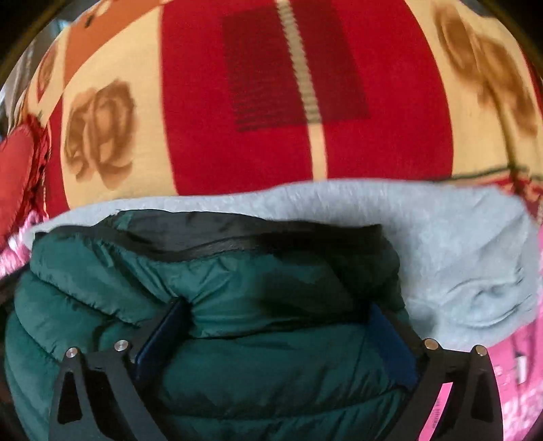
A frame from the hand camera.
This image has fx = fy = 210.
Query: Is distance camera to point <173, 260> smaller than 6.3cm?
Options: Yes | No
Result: No
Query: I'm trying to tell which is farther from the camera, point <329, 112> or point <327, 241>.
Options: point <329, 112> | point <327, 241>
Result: point <329, 112>
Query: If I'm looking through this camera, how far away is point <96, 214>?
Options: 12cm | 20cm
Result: 20cm
